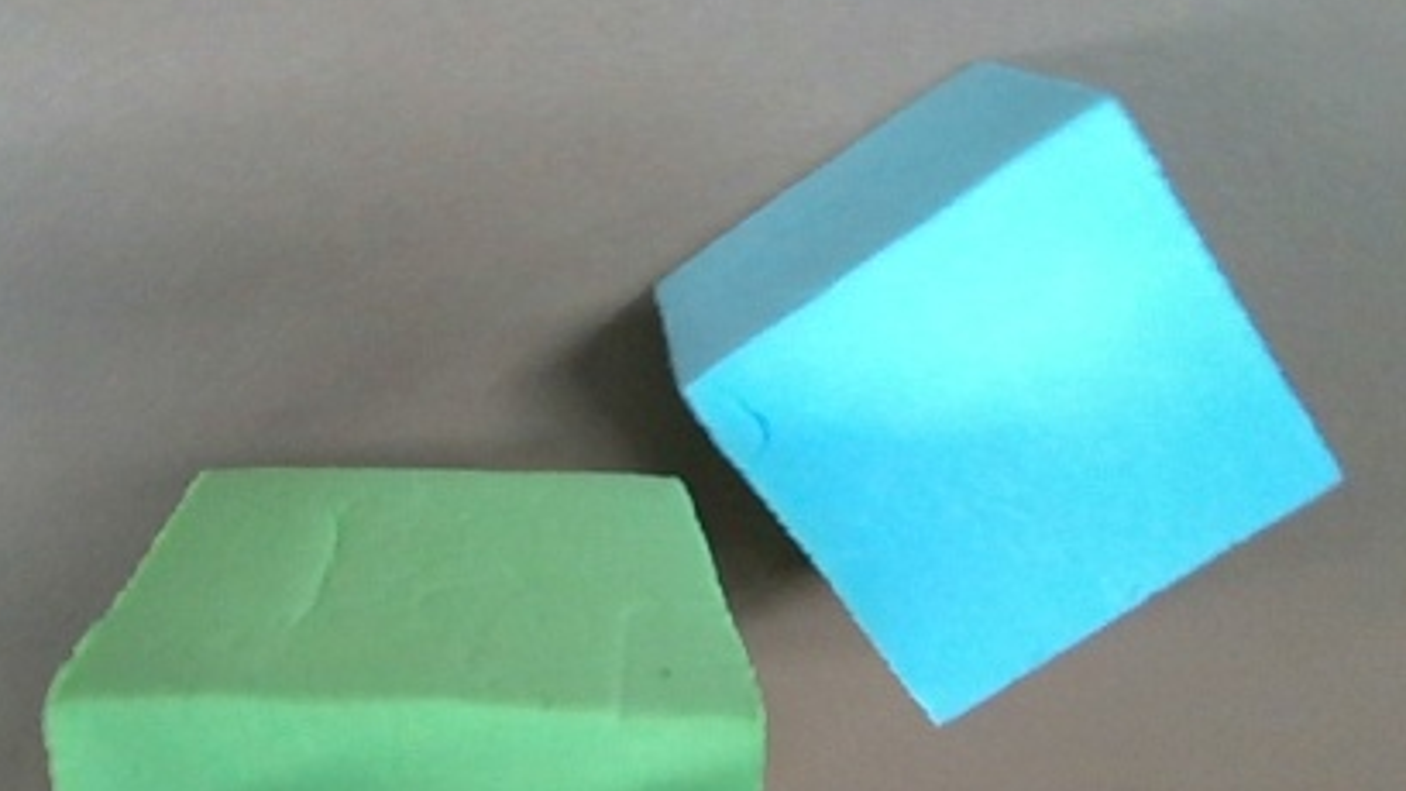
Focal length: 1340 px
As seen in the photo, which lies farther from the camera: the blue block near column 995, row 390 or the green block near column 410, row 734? The blue block.
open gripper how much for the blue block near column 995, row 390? Around 6.0 centimetres.
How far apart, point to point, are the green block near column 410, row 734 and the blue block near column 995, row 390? Around 9.0 centimetres.
